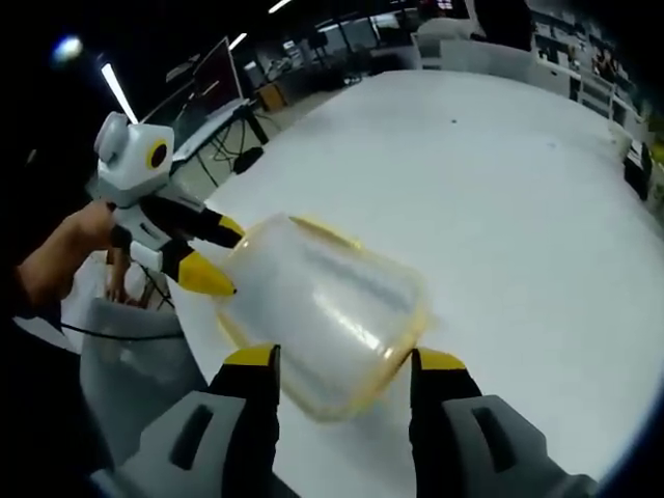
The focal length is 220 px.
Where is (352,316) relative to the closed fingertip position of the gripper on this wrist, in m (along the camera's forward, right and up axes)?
(0.064, -0.001, -0.003)

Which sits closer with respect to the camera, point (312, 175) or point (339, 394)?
point (339, 394)

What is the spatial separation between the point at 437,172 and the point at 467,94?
404mm

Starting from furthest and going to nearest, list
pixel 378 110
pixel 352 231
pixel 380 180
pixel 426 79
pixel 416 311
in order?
pixel 426 79
pixel 378 110
pixel 380 180
pixel 352 231
pixel 416 311

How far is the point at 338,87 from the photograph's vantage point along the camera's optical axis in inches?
137.28

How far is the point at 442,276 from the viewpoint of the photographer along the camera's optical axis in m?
0.189

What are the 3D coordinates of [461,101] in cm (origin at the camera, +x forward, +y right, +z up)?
(38.6, 29.8, 37.4)

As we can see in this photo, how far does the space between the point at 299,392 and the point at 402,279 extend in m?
0.142

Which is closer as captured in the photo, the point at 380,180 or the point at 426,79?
the point at 380,180

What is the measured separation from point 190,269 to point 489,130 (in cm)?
47.7

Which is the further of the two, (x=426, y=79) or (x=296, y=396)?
(x=426, y=79)

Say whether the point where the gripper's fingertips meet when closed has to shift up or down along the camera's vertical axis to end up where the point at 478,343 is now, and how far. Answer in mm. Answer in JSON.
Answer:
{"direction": "down", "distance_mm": 20}

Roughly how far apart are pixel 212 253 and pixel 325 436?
336 mm

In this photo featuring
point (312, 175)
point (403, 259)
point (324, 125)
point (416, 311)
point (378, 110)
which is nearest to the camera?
point (416, 311)

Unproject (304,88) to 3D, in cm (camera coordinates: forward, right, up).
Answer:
(373.0, -77.9, 352.7)

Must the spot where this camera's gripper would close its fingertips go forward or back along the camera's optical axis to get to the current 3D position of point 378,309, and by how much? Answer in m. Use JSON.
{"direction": "forward", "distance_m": 0.062}

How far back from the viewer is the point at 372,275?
0.690 ft

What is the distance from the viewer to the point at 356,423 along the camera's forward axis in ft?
0.460

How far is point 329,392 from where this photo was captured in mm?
159

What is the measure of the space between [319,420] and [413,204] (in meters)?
0.251

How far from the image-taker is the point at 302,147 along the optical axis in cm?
45.3

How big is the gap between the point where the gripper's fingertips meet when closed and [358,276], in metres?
0.091

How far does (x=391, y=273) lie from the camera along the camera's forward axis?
0.680 feet

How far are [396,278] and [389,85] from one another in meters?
0.739

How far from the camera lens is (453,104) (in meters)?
0.382

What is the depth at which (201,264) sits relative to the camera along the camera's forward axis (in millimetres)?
144

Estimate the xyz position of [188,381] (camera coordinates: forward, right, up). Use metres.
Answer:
(0.219, -0.221, -0.187)
